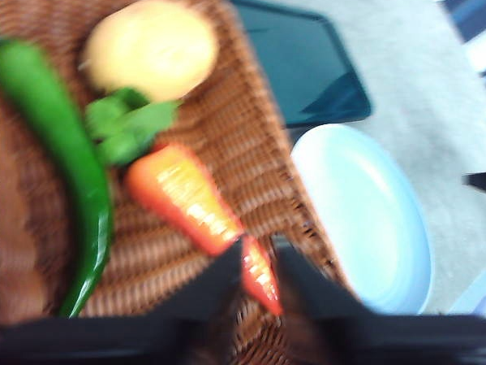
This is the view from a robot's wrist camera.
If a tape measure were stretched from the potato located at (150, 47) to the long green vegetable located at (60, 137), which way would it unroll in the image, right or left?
left
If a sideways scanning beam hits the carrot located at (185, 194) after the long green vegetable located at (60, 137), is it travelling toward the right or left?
right
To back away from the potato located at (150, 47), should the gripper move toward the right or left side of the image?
right
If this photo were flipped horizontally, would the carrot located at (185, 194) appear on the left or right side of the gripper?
right
